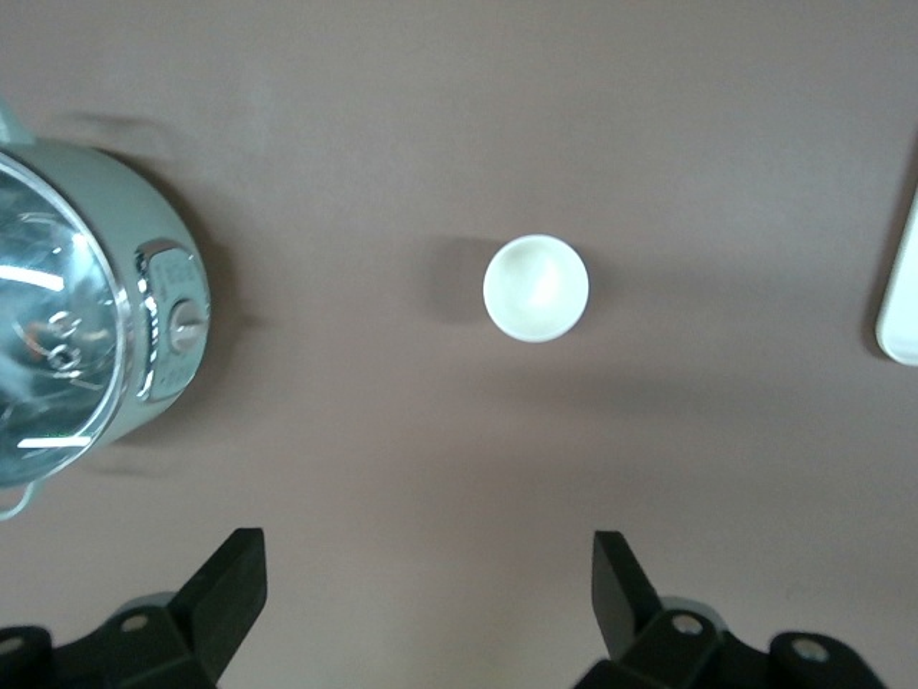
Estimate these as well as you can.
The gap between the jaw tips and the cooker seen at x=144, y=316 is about 0.308 m.
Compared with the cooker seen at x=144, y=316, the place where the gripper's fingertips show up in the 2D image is lower.
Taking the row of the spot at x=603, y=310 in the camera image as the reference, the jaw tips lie below it.
